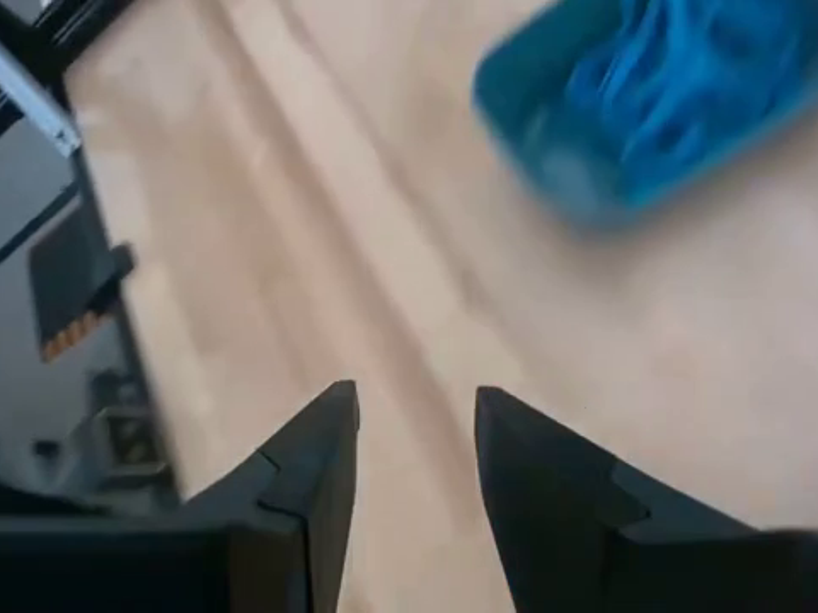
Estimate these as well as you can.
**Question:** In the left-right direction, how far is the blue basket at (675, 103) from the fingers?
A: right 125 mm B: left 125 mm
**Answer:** A

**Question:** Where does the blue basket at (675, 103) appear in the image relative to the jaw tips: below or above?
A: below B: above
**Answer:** B

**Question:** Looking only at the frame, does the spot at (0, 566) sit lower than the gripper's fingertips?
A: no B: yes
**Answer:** B

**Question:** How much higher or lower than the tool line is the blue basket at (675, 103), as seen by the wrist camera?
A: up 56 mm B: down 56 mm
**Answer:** A

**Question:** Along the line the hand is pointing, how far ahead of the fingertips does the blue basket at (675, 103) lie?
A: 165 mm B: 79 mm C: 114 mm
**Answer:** A

